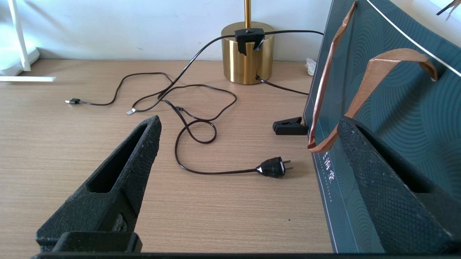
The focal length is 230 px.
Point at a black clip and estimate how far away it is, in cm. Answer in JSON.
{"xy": [287, 127], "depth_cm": 43.3}
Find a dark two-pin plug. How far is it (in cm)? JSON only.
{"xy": [271, 168], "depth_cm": 36.9}
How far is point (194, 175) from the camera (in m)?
0.383
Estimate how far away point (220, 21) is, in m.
0.572
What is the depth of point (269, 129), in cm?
45.5
